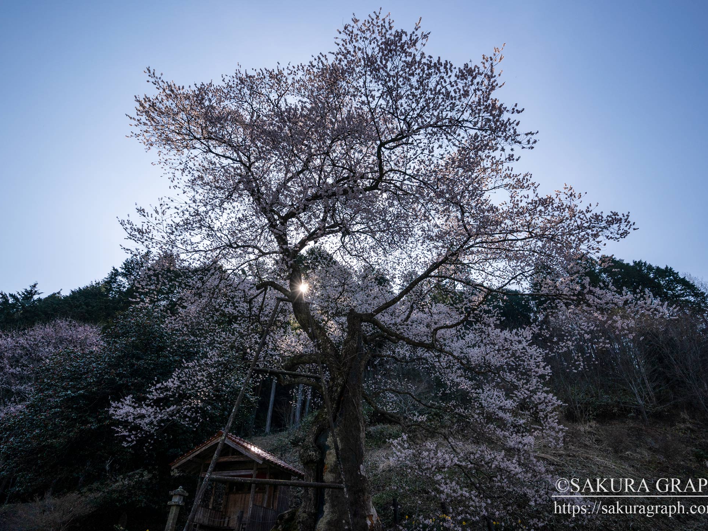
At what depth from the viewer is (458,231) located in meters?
8.02

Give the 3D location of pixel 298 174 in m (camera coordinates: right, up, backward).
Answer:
(-1.24, 2.03, -7.50)

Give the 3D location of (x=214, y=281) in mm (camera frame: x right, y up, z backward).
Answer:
(-3624, -394, -8620)

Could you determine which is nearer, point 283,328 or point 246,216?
point 246,216

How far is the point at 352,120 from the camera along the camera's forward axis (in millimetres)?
7226

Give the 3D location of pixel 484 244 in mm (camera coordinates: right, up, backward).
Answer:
(2651, 442, -7034)

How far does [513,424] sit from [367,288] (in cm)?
583

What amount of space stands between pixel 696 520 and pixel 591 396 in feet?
28.1

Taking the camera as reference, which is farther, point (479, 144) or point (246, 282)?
point (246, 282)

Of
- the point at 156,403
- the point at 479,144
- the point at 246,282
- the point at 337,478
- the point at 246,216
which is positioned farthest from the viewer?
the point at 156,403

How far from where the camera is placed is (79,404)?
11.8 metres

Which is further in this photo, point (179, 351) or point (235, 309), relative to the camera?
point (179, 351)

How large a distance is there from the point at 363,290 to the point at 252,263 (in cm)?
488

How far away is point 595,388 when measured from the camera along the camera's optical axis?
1788 cm

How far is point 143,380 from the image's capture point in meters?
12.8

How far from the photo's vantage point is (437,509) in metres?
10.0

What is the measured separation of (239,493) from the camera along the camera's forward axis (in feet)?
36.5

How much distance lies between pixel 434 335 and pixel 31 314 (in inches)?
1233

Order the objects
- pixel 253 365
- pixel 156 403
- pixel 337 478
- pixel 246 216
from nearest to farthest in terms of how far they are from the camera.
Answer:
pixel 253 365
pixel 337 478
pixel 246 216
pixel 156 403

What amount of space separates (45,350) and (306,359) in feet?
71.0

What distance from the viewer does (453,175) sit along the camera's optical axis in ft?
24.0

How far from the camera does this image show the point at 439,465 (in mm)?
8024

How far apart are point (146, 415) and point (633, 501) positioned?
15616mm
